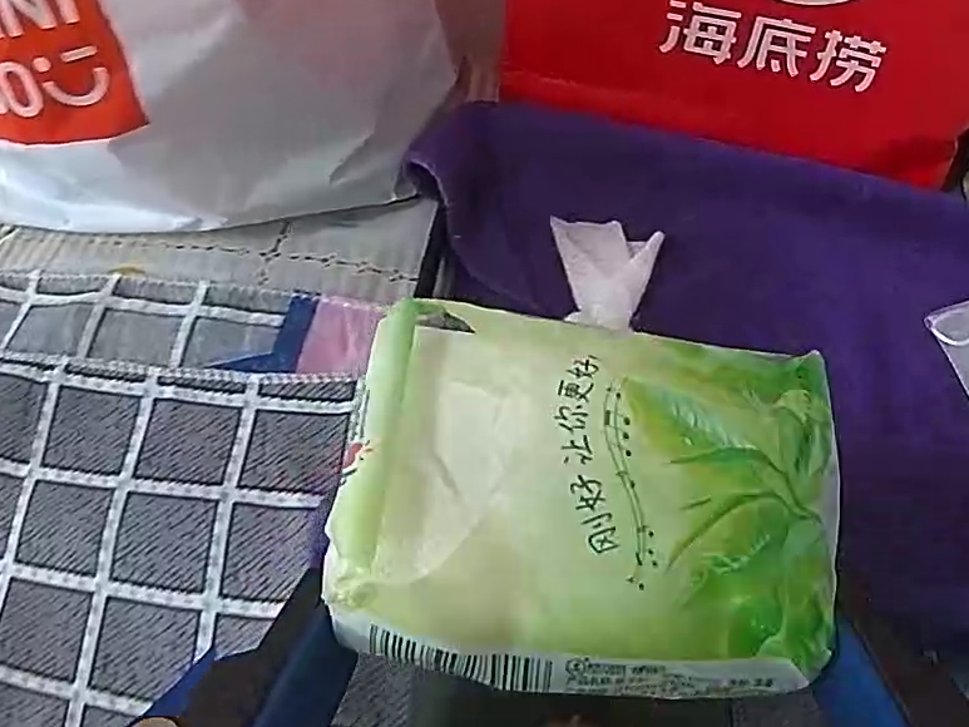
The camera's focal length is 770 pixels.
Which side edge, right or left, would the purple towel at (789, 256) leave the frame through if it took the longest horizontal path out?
left
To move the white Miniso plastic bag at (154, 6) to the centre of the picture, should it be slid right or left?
right
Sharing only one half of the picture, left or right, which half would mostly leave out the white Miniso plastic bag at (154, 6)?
right
